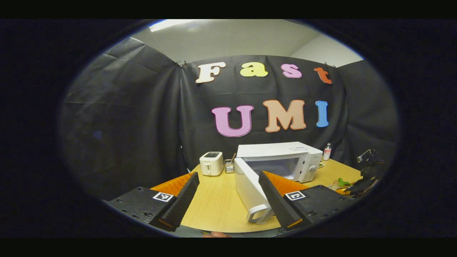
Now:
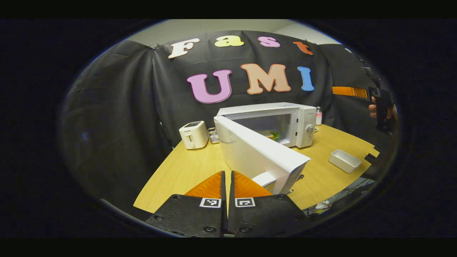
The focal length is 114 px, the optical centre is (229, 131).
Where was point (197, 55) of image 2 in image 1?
[223, 84]
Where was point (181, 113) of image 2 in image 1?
[202, 141]
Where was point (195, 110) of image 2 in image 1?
[215, 141]
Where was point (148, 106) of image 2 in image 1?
[172, 129]
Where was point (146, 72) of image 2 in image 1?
[174, 95]
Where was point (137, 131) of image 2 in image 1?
[159, 151]
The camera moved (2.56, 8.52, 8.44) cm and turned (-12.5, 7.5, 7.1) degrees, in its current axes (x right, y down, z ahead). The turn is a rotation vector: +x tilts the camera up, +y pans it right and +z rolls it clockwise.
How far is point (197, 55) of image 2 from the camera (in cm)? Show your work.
In image 1: (223, 84)
Lens distortion: too large to triangulate
Depth ≈ 64.2 cm
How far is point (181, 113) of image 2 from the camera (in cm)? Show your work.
In image 1: (202, 141)
Lens distortion: small
Corrected for the turn = (202, 141) rotated by (12.5, -7.5, -7.1) degrees = (186, 120)
Disparity in y = 120 - 113 = 7 px, too small to triangulate
Depth ≈ 82.3 cm
